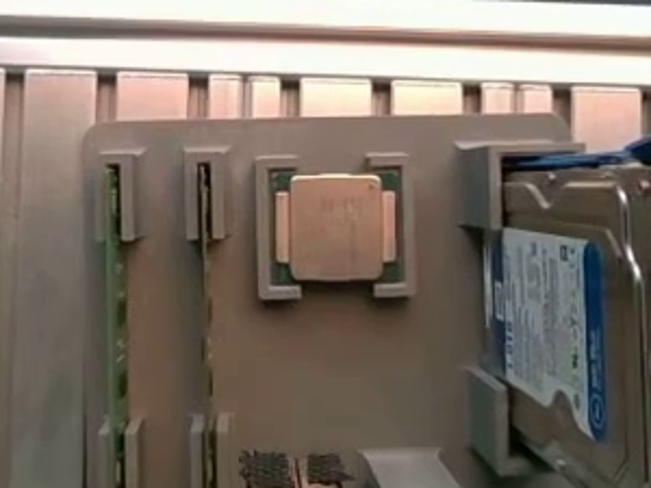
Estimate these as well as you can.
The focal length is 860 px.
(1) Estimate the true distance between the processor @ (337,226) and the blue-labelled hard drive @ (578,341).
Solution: 0.112 metres
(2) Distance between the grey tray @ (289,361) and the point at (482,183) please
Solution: 0.109 metres
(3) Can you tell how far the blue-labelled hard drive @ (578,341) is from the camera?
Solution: 0.276 metres
